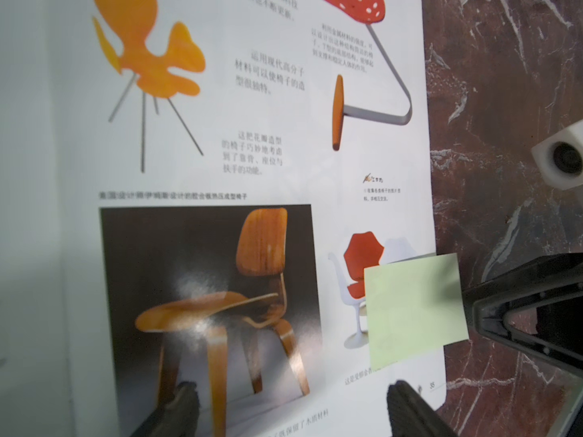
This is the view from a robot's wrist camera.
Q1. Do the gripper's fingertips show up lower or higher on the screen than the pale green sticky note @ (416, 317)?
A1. Lower.

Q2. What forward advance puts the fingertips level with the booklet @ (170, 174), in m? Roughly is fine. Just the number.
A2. 0.03

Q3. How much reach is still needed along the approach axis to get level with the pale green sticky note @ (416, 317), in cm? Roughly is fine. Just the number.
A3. 6

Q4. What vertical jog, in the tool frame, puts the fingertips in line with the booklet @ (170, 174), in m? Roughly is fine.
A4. 0.06 up

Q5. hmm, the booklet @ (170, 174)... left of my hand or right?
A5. left

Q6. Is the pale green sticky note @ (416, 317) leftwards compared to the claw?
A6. No.

